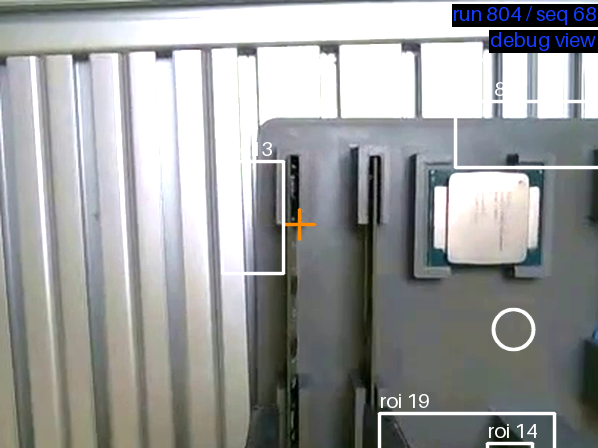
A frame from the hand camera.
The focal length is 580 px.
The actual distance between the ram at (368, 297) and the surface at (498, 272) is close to 6.6 cm.
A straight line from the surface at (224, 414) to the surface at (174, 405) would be 2.6 cm long.
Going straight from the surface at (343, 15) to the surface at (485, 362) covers 18.3 cm.
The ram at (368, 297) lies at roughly 27.4 cm from the camera.
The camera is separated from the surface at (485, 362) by 28.6 cm.
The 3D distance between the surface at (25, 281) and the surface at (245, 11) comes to 17.2 cm.
